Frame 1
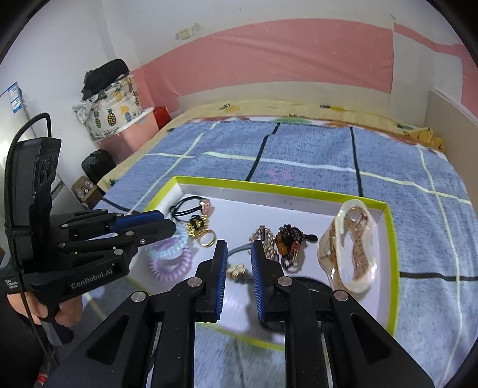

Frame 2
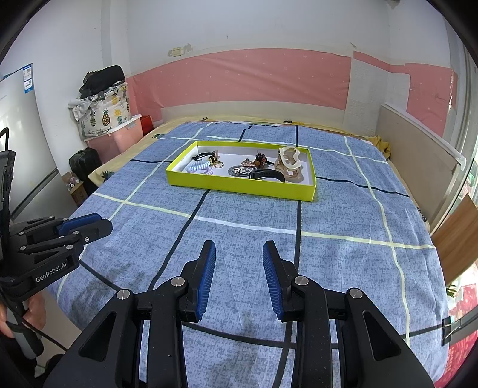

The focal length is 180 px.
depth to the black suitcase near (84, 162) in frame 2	1.08 m
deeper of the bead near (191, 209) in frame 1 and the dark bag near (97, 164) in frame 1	the dark bag
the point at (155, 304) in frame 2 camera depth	0.06 m
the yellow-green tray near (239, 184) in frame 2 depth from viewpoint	0.31 m
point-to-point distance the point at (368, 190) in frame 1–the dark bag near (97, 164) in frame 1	1.56 m
